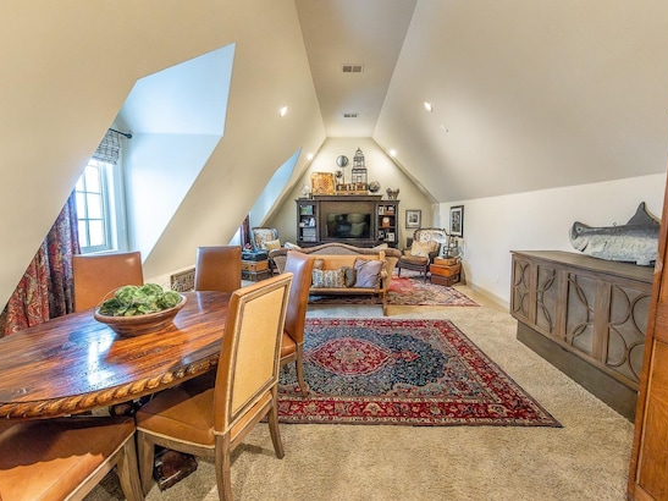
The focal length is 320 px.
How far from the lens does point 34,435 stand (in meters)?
1.14

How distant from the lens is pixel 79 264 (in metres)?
2.15

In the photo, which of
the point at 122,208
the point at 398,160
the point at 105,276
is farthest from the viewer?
the point at 398,160

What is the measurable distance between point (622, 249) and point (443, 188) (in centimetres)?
436

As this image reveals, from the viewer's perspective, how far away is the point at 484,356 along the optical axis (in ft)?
9.35

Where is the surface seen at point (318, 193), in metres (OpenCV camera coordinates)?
(-0.39, -1.37, 7.64)

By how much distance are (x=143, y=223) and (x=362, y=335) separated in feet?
8.92

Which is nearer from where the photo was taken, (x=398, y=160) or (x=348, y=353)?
(x=348, y=353)

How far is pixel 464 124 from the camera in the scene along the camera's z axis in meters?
3.90

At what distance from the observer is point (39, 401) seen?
0.98 metres

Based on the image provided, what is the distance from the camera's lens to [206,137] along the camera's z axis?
3234mm

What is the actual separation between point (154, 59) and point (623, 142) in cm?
338

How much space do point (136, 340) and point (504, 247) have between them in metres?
4.60

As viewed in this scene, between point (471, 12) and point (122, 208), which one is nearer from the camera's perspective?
point (471, 12)

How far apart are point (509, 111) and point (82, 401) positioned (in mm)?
3754

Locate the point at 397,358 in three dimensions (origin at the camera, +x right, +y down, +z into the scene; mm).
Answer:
(559, 955, 2798)

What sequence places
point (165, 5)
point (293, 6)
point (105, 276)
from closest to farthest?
point (165, 5) → point (105, 276) → point (293, 6)

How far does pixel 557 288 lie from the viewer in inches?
103

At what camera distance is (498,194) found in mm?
4695

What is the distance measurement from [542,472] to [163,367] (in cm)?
186

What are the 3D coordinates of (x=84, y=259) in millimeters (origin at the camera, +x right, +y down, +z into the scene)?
(-1719, 64, 2173)

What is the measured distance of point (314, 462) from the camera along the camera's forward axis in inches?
64.8
